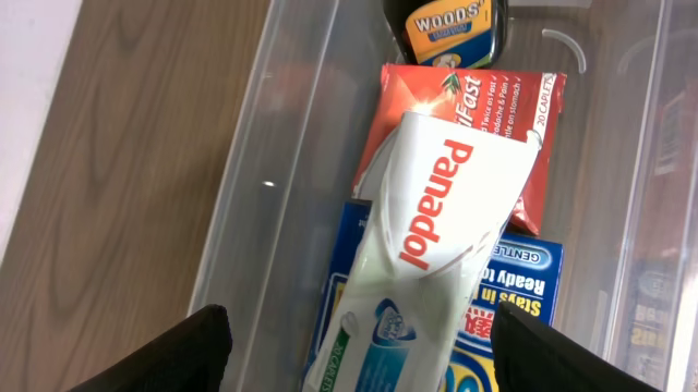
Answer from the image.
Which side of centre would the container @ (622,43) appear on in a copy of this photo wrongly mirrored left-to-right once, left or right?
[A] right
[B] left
[B]
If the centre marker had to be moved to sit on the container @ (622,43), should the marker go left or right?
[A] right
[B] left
[A]
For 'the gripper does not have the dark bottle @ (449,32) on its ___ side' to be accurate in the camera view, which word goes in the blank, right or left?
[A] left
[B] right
[A]
